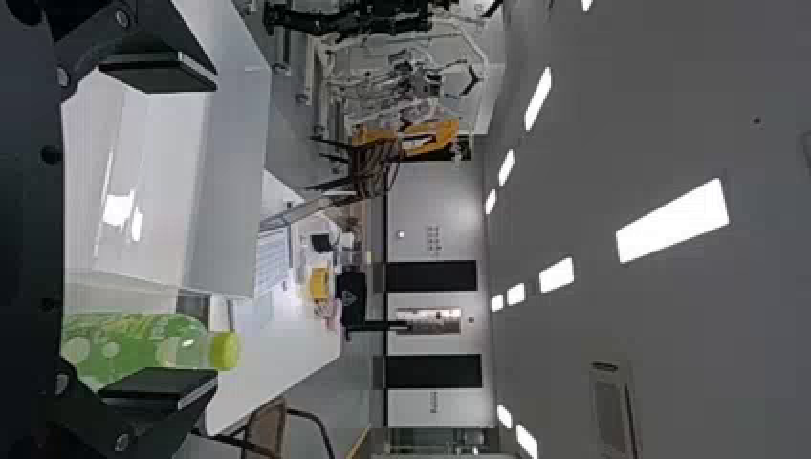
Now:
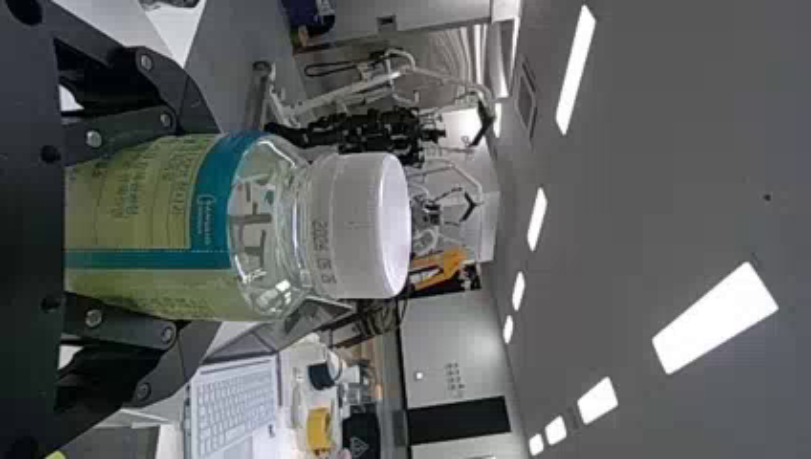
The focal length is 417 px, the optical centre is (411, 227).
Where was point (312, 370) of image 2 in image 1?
[316, 238]
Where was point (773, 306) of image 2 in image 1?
[725, 220]
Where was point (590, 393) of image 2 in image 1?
[552, 267]
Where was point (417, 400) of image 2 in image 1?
[397, 255]
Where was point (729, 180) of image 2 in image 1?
[729, 97]
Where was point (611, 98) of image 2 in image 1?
out of view
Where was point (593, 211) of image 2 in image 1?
[594, 102]
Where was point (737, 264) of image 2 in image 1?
[707, 179]
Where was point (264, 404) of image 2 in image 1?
[280, 265]
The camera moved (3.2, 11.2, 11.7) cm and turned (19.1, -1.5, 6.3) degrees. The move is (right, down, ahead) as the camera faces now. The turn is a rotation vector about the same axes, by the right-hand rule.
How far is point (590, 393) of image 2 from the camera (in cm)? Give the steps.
In image 1: (552, 267)
Lens distortion: small
Corrected for the turn = (552, 267) rotated by (-19.1, 1.5, -6.3) degrees = (589, 400)
Parallax in y = 400 − 393 = 7 px, too small to triangulate
Depth ≈ 421.0 cm
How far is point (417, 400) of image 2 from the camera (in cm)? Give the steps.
In image 1: (397, 255)
Lens distortion: small
Corrected for the turn = (397, 255) rotated by (-19.1, 1.5, -6.3) degrees = (419, 404)
Parallax in y = 404 − 400 = 4 px, too small to triangulate
Depth ≈ 826.5 cm
